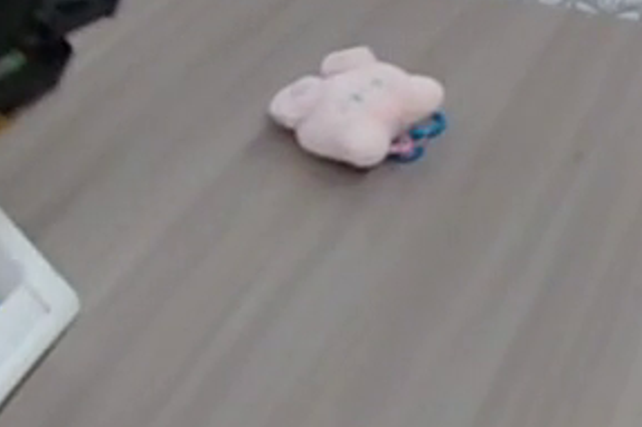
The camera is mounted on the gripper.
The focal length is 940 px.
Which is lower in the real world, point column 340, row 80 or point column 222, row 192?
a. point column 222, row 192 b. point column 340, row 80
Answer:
a
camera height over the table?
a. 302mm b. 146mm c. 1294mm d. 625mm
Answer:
a
